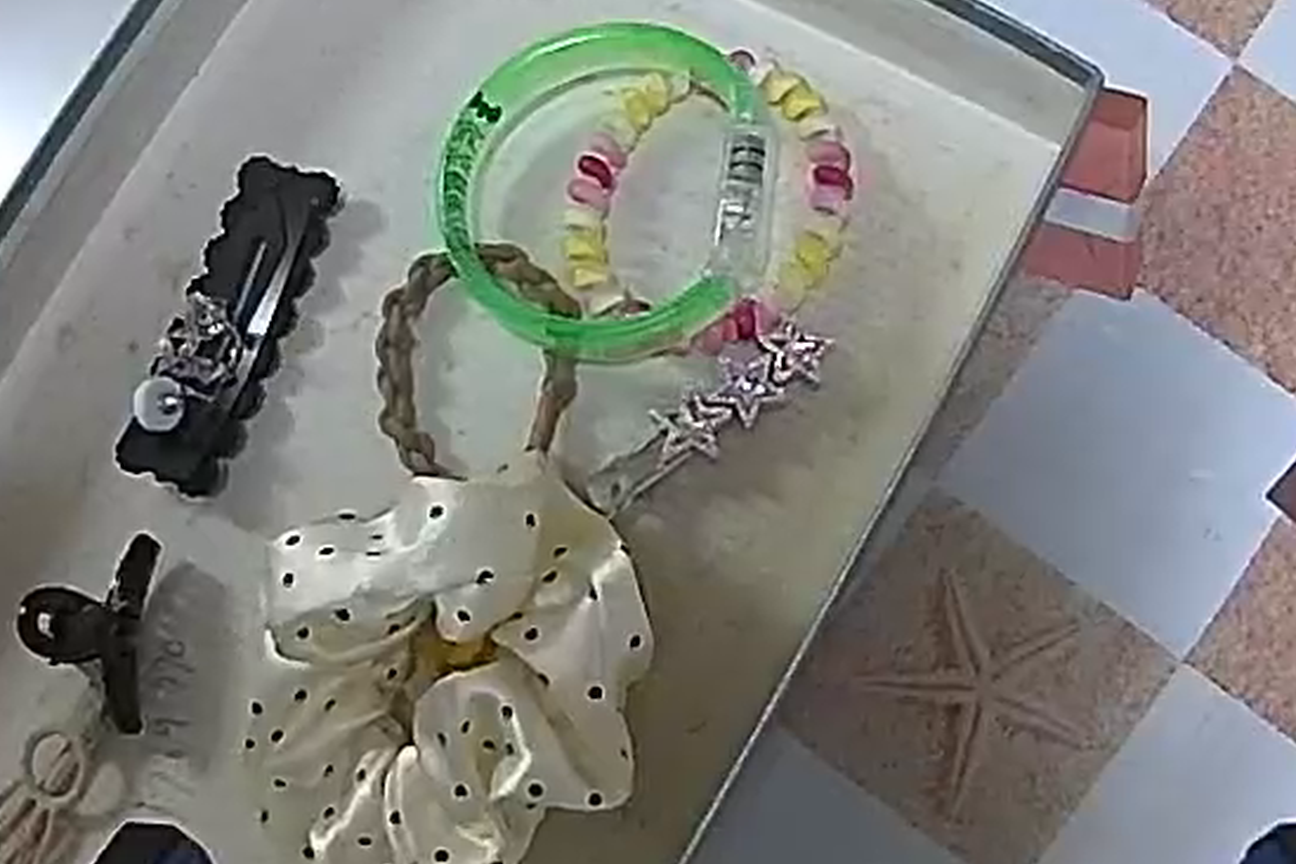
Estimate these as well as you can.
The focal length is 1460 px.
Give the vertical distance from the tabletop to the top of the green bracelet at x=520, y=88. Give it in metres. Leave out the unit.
0.028

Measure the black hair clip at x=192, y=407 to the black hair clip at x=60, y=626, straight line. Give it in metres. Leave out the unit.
0.058

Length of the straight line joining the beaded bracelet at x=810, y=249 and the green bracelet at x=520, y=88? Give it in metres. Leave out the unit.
0.075

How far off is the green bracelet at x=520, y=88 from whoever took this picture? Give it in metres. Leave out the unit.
0.320

